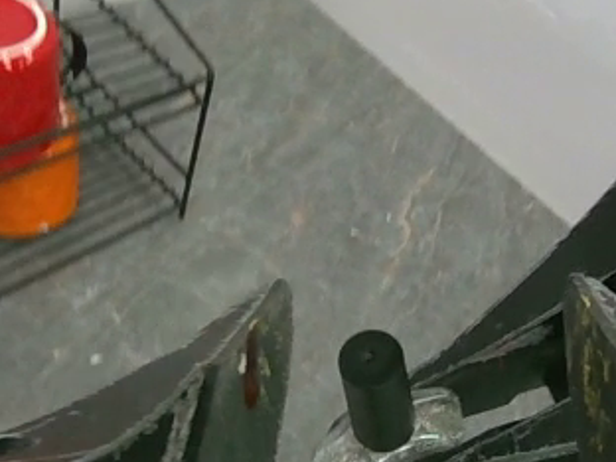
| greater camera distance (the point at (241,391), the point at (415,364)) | The point at (415,364) |
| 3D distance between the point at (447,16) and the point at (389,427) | 0.79 m |
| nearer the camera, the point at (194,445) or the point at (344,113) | The point at (194,445) |
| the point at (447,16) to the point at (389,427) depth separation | 0.72 m |
